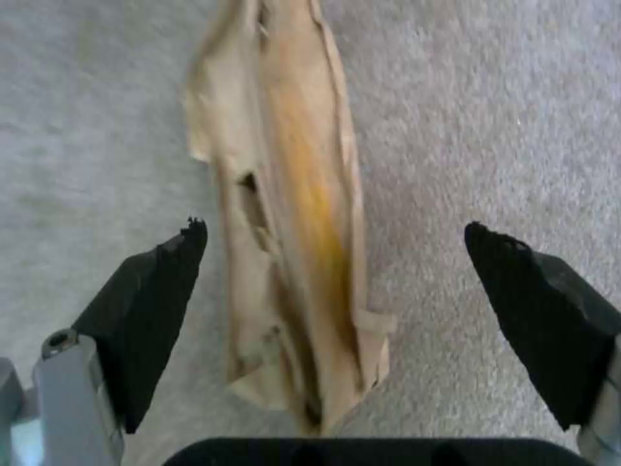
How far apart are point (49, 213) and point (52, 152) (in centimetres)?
2.5

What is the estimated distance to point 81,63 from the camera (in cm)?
17.4

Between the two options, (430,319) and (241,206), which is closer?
(241,206)

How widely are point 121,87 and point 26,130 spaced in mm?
49

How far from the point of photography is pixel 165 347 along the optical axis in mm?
94

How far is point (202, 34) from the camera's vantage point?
0.187 meters

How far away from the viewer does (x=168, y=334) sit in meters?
0.096

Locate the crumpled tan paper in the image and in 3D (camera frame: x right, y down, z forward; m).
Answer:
(291, 214), at (-0.009, -0.007, 0.142)

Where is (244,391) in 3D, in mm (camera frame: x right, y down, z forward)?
(-34, 59, 159)

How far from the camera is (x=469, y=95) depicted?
8.27 inches

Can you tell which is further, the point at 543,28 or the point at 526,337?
the point at 543,28

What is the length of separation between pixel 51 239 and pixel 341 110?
0.510 feet

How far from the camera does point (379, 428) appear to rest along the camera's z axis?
17.4cm

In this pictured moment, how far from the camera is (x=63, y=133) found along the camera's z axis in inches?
6.62

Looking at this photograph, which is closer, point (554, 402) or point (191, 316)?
point (554, 402)

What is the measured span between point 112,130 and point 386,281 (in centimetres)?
16.6

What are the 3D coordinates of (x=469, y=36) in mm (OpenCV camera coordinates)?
(108, -102, 216)

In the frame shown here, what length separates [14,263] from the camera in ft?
0.514
